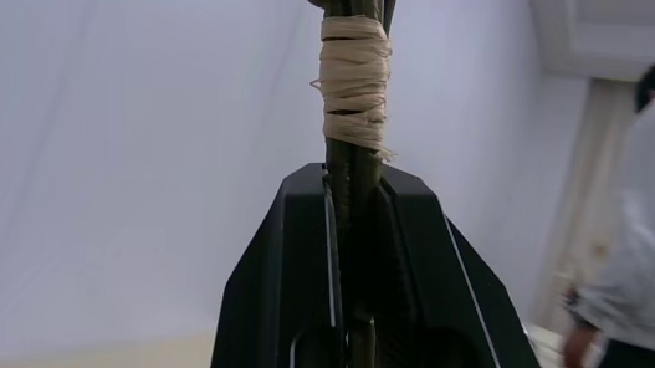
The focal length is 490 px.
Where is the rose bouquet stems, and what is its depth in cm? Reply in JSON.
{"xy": [352, 223], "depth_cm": 8.5}
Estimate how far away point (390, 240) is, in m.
0.071
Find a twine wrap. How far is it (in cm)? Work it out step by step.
Pixel: (354, 80)
Endpoints: (349, 143), (354, 16)
Apparent size = sqrt((354 - 349)^2 + (143 - 16)^2) = 127 px
Real size ≈ 2.3 cm
Distance from the camera = focal length * real size / apparent size = 490 * 2.3 / 127 = 8.9 cm
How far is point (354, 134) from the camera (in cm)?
8.6
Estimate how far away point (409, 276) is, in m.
0.063
